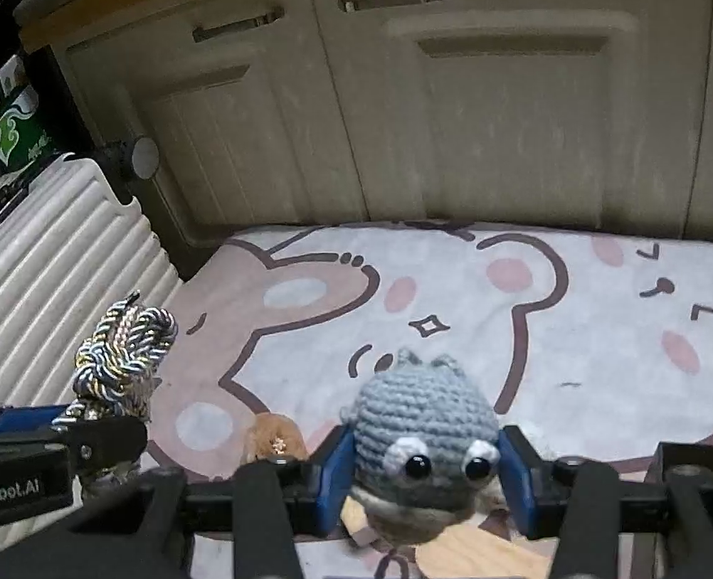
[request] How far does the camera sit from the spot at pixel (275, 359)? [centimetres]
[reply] 55.9
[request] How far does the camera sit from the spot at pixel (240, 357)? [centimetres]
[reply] 57.6
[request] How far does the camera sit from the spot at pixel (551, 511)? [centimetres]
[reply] 9.1
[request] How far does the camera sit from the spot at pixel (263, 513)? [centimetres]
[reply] 8.0
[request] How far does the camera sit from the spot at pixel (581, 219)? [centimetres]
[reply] 56.2
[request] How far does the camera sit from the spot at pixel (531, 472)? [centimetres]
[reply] 10.0
